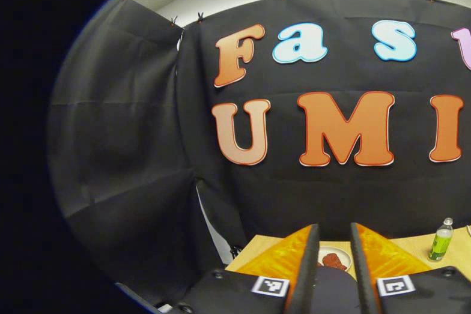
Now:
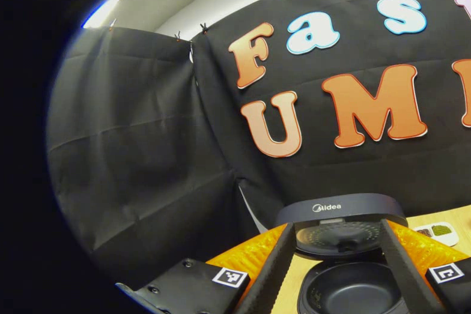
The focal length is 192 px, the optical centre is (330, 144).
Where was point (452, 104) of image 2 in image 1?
[423, 137]
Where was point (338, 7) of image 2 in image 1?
[334, 22]
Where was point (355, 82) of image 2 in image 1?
[331, 102]
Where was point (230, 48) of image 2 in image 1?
[218, 43]
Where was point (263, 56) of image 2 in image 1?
[247, 58]
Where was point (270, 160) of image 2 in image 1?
[232, 166]
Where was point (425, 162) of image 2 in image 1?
[385, 190]
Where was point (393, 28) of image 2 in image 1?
[382, 53]
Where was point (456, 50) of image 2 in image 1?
[439, 84]
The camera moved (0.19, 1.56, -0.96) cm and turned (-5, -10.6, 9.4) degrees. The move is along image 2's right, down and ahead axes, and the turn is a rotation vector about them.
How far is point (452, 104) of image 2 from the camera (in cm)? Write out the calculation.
Match in image 1: (423, 137)
Lens distortion: too large to triangulate
Estimated depth ~ 59.7 cm
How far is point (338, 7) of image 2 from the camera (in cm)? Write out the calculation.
Match in image 1: (334, 22)
Lens distortion: too large to triangulate
Estimated depth ~ 62.8 cm
